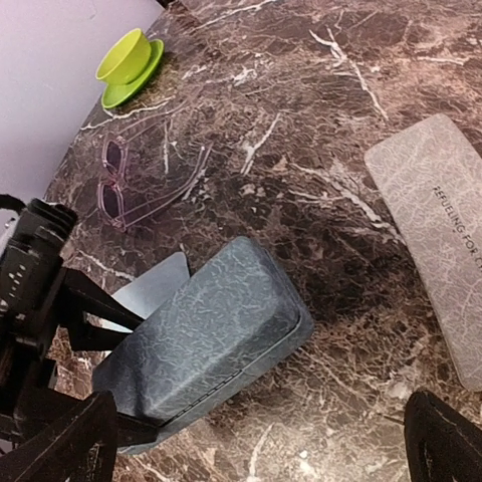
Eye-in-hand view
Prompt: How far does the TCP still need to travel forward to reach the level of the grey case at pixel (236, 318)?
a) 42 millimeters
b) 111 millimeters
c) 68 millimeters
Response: c

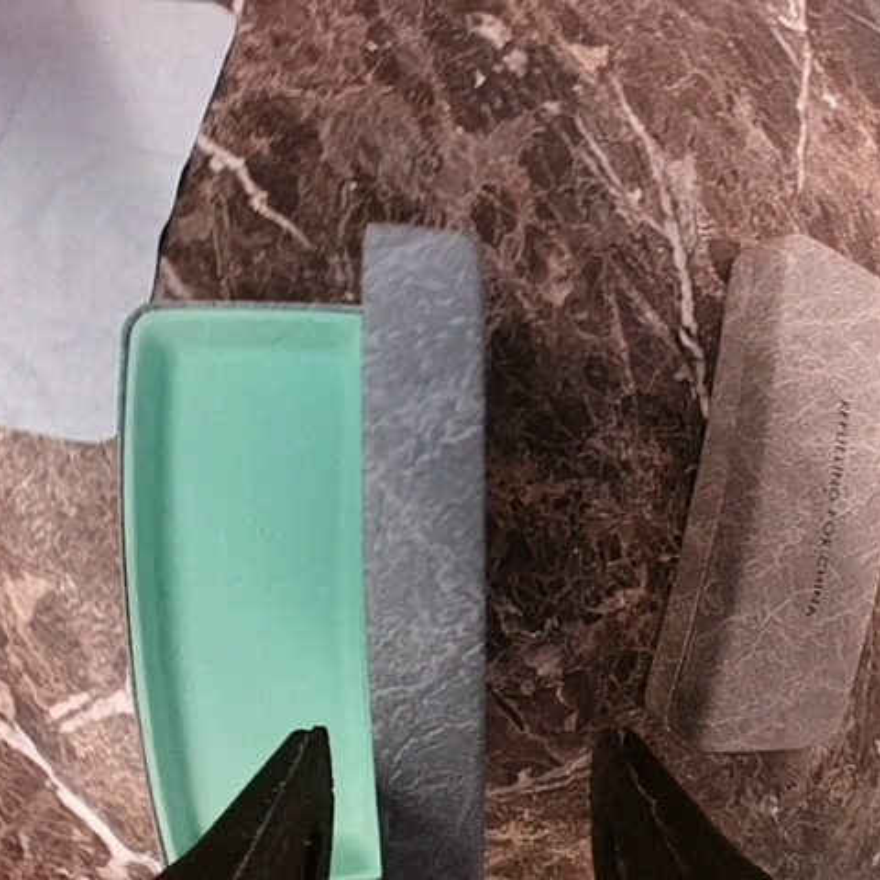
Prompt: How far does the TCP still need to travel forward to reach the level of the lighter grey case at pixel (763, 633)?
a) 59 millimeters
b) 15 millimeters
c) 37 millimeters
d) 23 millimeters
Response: a

